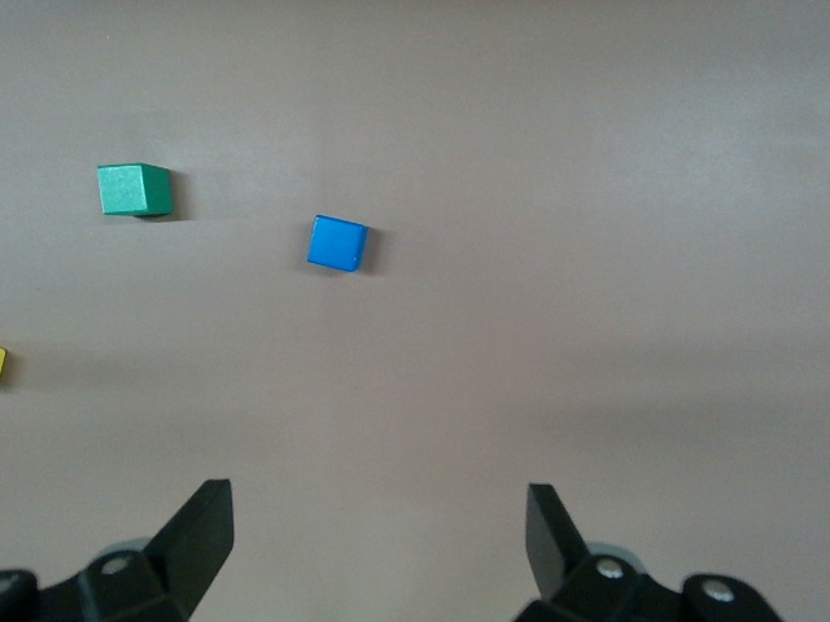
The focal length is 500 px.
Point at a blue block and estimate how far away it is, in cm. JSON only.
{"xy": [339, 240], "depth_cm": 51.2}
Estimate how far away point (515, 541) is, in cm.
60.4
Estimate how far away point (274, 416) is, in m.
0.592
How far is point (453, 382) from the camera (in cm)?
57.8
